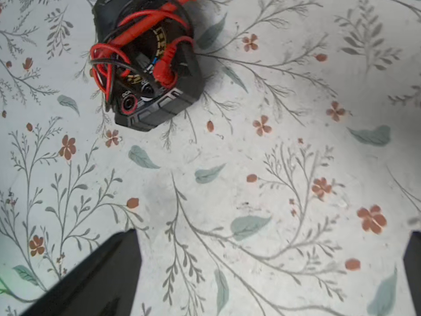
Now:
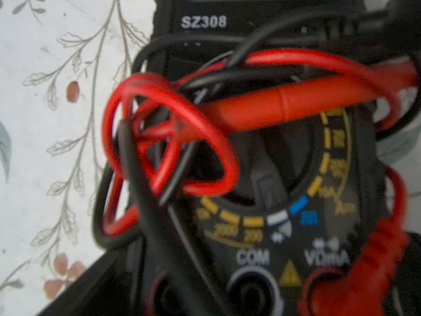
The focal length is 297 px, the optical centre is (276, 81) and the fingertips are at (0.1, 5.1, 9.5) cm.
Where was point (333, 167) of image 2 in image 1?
[161, 44]
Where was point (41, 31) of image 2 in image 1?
[72, 57]
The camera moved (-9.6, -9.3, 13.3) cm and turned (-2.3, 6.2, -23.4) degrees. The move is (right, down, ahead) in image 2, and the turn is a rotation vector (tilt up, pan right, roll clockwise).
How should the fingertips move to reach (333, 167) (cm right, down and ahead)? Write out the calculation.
Same point in image 1: (161, 44)
Lens distortion: small, but non-square pixels can throw off triangulation
Estimated depth ≈ 7.6 cm
Right of the camera = (x - centre x) * depth / focal length = (333 - 276) * 7.6 / 297 = 1.5 cm
Down from the camera = (y - centre y) * depth / focal length = (167 - 81) * 7.6 / 297 = 2.2 cm
Offset = (right, down, depth) - fingertips = (1.5, 2.2, 7.6) - (0.1, 5.1, 9.5) = (1.4, -2.9, -1.9) cm
Would the fingertips close on that exact spot? no
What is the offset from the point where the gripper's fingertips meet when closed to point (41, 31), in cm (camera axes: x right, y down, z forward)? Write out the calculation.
Same point in image 1: (72, 57)
Lens distortion: small
Without the rotation = (72, 57) rotated by (2.3, -6.2, 23.4) degrees = (51, -51)
Disparity in y = -51 - 31 = -82 px
Pixels from centre = -51 - 81 = -132 px
Depth = (focal length * move down - pixels from centre * move ahead) / disparity = (297 * (-9.3) - (-132) * 13.3) / (-82) = (-2762.1 - (-1755.6)) / (-82) = -1006.5 / (-82) = 12.3 cm
Right of the camera ≈ -9.7 cm
Down from the camera ≈ -1.9 cm
Offset = (right, down, depth) - fingertips = (-9.7, -1.9, 12.3) - (0.1, 5.1, 9.5) = (-9.8, -7.0, 2.8) cm
Would the fingertips close on that exact spot? no
